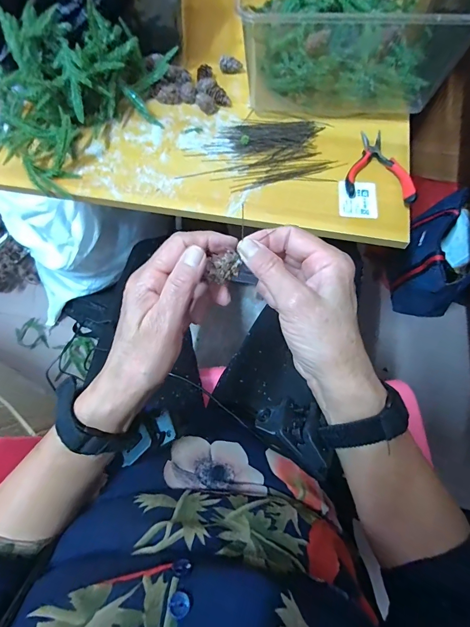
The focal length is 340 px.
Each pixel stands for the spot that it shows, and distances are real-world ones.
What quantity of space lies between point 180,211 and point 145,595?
411mm

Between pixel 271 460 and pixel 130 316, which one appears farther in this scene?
pixel 271 460

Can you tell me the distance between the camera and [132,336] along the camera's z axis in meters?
0.23

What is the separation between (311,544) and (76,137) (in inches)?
23.35

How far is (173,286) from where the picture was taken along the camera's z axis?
0.23m

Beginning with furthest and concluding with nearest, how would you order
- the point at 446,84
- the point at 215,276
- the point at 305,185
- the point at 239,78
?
the point at 446,84 > the point at 239,78 > the point at 305,185 > the point at 215,276

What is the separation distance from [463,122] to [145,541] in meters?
1.19

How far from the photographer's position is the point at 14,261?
38.30 inches

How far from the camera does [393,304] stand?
0.94 metres

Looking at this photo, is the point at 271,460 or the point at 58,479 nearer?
the point at 58,479

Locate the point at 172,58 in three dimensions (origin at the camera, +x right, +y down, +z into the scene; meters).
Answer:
(-0.095, -0.384, 0.515)

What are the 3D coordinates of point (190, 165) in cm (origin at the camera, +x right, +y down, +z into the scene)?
(-6.5, -21.4, 49.3)

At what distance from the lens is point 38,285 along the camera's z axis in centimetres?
100.0

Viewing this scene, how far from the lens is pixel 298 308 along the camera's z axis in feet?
0.71

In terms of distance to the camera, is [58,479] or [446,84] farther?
[446,84]

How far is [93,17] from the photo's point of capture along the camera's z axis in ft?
1.46

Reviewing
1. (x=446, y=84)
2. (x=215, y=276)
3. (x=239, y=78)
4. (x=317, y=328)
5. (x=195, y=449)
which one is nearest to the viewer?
(x=317, y=328)

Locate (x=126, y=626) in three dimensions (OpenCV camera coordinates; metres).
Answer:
(-0.058, 0.167, 0.183)

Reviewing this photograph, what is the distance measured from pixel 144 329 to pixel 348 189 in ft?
1.21

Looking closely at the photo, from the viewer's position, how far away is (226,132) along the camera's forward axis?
0.51 m

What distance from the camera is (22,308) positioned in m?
0.97

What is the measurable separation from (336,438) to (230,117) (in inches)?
19.05

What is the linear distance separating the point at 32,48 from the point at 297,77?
0.36m
